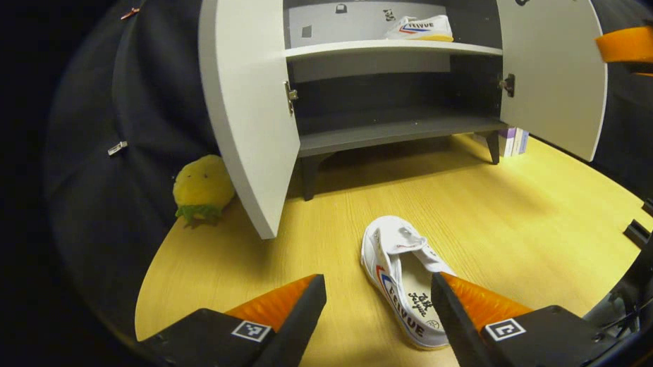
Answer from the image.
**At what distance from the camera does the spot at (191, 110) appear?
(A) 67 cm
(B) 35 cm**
(A) 67 cm

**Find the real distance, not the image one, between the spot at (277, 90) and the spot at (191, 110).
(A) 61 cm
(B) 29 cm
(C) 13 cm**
(A) 61 cm

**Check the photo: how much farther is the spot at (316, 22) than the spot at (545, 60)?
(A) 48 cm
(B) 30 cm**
(B) 30 cm

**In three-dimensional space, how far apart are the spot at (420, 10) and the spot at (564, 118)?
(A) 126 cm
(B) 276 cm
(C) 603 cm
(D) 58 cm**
(D) 58 cm

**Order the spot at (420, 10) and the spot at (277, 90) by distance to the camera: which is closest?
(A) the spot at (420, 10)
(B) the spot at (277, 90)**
(B) the spot at (277, 90)

